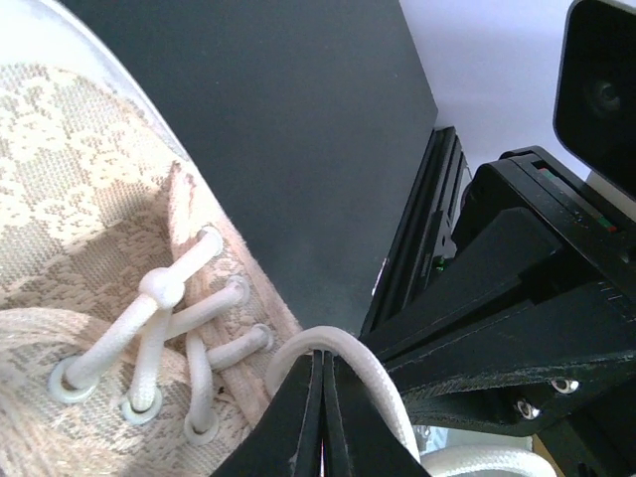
The range from the camera to the surface at (180, 459) is 0.09 meters.
The depth at the eyelets at (142, 417) is 0.09 meters.
Of the surface at (469, 42) and the surface at (68, 213), the more remote from the camera is the surface at (469, 42).
The surface at (33, 409) lies at roughly 0.07 meters from the camera.
The range offset of the surface at (425, 223) beyond the surface at (250, 303) is 0.29 meters.
The Euclidean distance from the surface at (180, 459) to the surface at (250, 303) measures 0.04 meters.
The estimated depth of the surface at (94, 69) from the camera is 0.09 meters.
